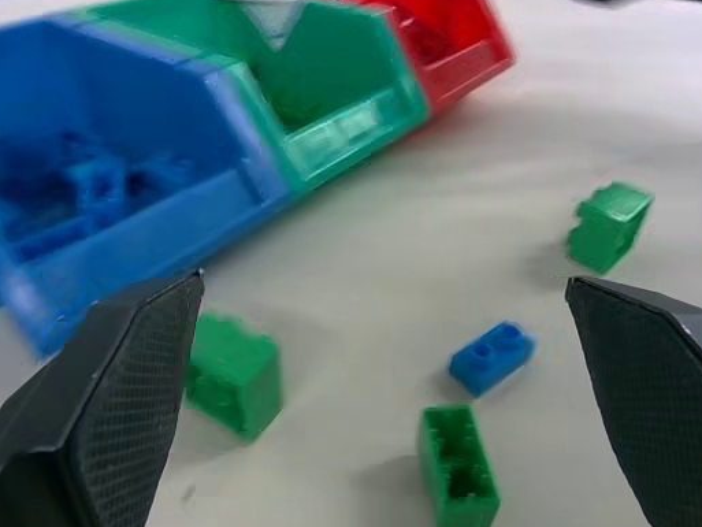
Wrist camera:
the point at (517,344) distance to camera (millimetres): 207
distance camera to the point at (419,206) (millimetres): 297
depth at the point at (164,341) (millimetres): 81
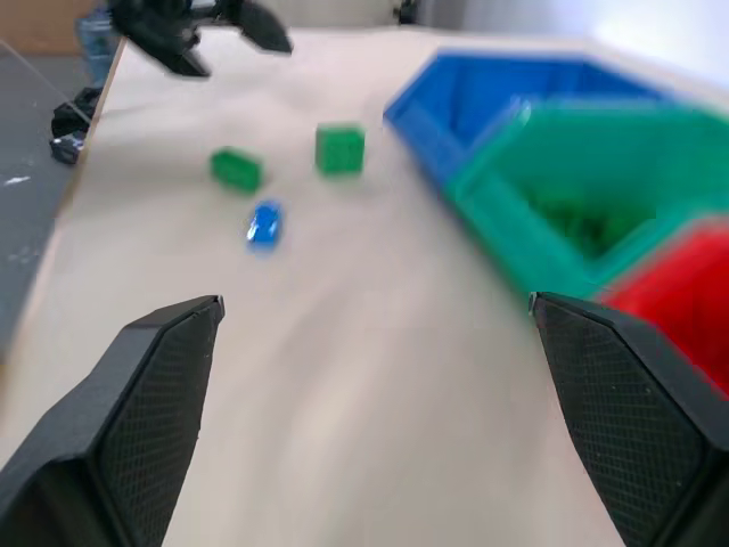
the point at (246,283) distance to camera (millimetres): 237
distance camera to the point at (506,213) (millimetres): 238
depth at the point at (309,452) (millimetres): 166
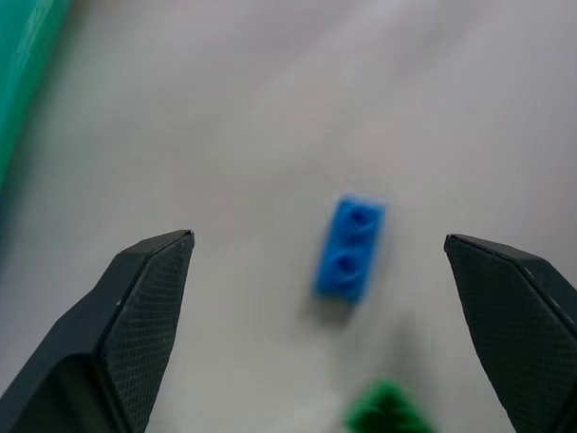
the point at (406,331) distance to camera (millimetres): 111
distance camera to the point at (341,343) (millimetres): 116
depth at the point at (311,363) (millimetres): 114
